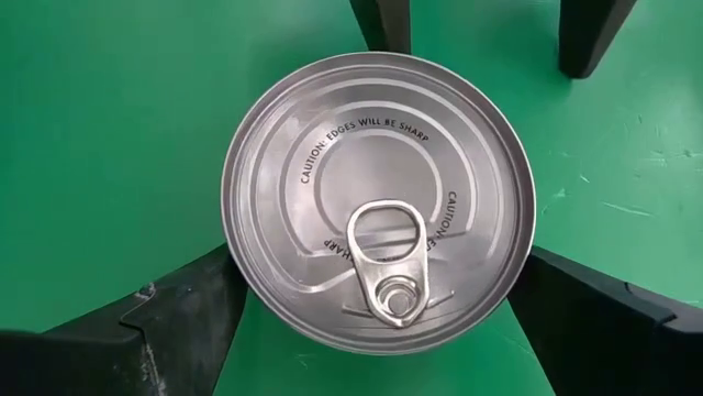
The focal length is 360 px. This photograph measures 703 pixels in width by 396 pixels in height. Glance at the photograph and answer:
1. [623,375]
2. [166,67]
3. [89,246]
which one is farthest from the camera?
[166,67]

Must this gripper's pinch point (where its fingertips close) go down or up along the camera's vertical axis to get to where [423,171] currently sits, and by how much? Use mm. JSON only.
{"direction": "up", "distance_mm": 26}

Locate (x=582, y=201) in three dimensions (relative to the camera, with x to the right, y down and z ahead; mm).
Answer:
(91, 1, 140)

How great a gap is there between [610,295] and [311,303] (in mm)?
65

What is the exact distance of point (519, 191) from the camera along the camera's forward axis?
3.75 inches

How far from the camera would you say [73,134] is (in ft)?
0.467

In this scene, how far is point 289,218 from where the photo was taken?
0.315 ft

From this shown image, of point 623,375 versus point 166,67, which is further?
point 166,67

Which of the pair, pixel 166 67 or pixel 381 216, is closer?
pixel 381 216

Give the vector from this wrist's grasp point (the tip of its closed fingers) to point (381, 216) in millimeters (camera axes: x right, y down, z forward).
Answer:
(-2, -14, -12)

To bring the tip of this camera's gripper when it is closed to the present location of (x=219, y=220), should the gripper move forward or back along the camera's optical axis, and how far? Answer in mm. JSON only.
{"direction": "forward", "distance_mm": 25}

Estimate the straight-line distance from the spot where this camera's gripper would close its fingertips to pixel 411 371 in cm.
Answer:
4.2

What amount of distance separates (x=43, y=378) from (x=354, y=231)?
2.66 inches

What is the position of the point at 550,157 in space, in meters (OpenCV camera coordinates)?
(0.082, -0.017, 0.145)

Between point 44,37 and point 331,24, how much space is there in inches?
5.03

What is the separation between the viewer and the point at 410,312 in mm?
90

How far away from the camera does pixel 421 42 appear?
0.159 meters

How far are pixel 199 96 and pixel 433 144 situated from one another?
0.346 ft

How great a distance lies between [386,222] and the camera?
0.097 meters

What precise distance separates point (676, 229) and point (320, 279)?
14.3 centimetres

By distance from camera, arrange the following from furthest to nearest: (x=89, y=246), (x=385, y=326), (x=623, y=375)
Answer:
(x=89, y=246) → (x=385, y=326) → (x=623, y=375)

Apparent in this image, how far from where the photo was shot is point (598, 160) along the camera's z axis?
14.6cm

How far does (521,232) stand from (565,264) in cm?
1.3

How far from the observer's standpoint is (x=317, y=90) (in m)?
0.099

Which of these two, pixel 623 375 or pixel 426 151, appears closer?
pixel 623 375

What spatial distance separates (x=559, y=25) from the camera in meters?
0.145

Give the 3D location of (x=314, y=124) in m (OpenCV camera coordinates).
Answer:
(-0.010, -0.021, 0.100)
